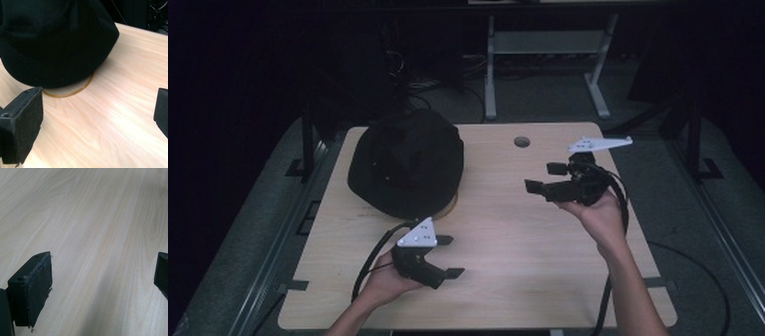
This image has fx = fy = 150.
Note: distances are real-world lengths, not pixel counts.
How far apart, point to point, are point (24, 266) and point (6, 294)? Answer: approximately 2 cm
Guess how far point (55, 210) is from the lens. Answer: approximately 25 cm
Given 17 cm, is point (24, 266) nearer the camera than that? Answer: yes
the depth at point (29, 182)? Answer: approximately 29 cm
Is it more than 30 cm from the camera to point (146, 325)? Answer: no
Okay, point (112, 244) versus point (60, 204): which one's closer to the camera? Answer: point (112, 244)
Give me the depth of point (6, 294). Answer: approximately 7 cm
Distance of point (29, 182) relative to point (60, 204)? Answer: approximately 9 cm
